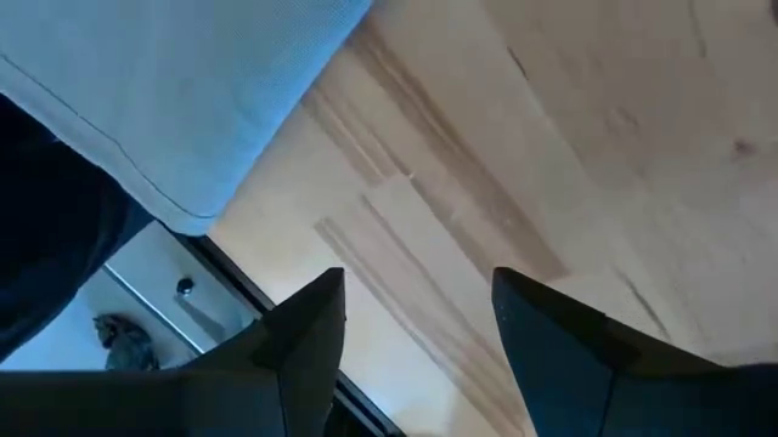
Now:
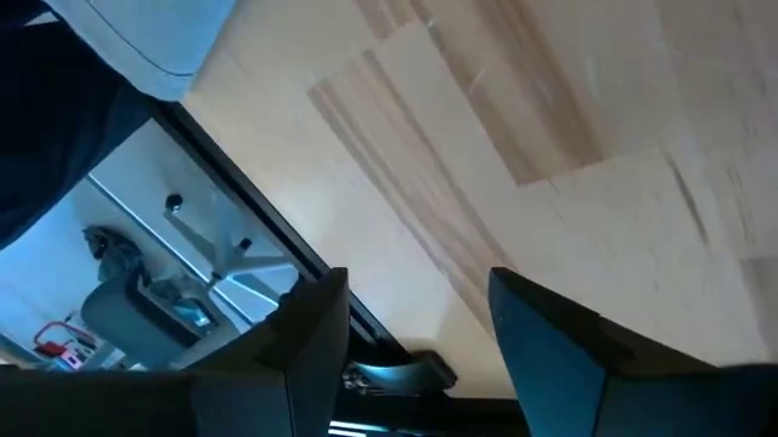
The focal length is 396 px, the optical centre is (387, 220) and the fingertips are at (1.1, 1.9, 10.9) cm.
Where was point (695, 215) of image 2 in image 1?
[655, 318]
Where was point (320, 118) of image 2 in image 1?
[325, 244]
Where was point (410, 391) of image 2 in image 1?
out of view
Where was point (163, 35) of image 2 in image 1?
[195, 190]
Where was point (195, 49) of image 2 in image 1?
[218, 198]
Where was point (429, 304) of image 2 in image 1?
[433, 400]
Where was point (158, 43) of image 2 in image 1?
[190, 195]
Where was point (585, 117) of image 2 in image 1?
[546, 242]
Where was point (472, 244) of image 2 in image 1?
[466, 345]
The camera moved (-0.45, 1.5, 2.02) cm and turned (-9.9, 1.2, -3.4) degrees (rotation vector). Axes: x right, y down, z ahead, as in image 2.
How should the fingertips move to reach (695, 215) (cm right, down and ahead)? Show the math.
Same point in image 1: (655, 318)
Lens distortion: small
Without the rotation = (655, 318) rotated by (9.9, -1.2, 3.4) degrees = (631, 262)
Shift in x = 631 - 695 = -64 px
Pixels from centre = 631 - 387 = 244 px
Depth = (focal length * move right - pixels from centre * move ahead) / shift = (396 * (-0.45) - 244 * 2.02) / (-64) = (-178.2 - 492.88) / (-64) = -671.08 / (-64) = 10.5 cm
Right of the camera = (x - centre x) * depth / focal length = (695 - 387) * 10.5 / 396 = 8.2 cm
Down from the camera = (y - centre y) * depth / focal length = (215 - 220) * 10.5 / 396 = -0.1 cm
From the fingertips = (right, down, depth) - fingertips = (8.2, -0.1, 10.5) - (1.1, 1.9, 10.9) = (7.1, -2.0, -0.4) cm
Would the fingertips close on that exact spot? no
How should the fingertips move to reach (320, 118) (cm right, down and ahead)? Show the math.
Same point in image 1: (325, 244)
Lens distortion: small
Without the rotation = (325, 244) rotated by (9.9, -1.2, 3.4) degrees = (317, 171)
Shift in y = 171 - 118 = 53 px
Pixels from centre = 171 - 220 = -49 px
Depth = (focal length * move down - pixels from centre * move ahead) / shift = (396 * 1.5 - (-49) * 2.02) / 53 = (594 - (-98.98)) / 53 = 692.98 / 53 = 13.1 cm
Right of the camera = (x - centre x) * depth / focal length = (320 - 387) * 13.1 / 396 = -2.2 cm
Down from the camera = (y - centre y) * depth / focal length = (118 - 220) * 13.1 / 396 = -3.4 cm
From the fingertips = (right, down, depth) - fingertips = (-2.2, -3.4, 13.1) - (1.1, 1.9, 10.9) = (-3.3, -5.3, 2.2) cm
Would the fingertips close on that exact spot? no
